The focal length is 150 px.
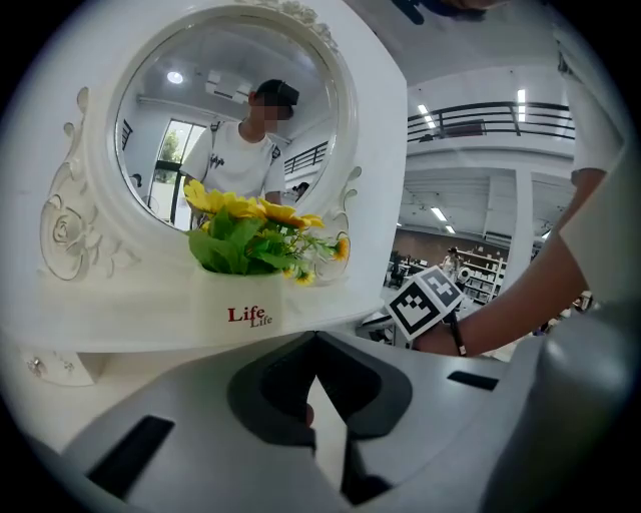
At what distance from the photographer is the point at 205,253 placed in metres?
0.133

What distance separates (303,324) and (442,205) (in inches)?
196.34

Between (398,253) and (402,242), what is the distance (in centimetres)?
45.9

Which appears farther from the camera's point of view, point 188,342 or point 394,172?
point 394,172

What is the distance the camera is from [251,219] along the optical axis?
5.60 inches

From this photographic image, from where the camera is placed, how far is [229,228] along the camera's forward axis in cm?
13.4

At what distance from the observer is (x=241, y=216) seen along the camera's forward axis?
0.143m

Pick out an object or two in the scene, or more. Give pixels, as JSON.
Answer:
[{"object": "balcony railing", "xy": [481, 119]}]

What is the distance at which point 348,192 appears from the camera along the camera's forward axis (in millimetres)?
353

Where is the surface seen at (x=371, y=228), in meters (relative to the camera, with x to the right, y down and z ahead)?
(0.180, -0.091, 0.493)

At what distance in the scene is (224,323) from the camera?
5.24 inches

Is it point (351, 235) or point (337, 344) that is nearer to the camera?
point (337, 344)

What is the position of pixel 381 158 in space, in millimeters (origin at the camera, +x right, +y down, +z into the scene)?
(223, -344, 460)

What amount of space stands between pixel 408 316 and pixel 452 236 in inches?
250.52

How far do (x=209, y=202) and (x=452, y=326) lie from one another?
323 millimetres

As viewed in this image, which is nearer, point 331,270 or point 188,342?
point 188,342

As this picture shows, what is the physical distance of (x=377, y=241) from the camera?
21.31 inches

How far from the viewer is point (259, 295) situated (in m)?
0.153
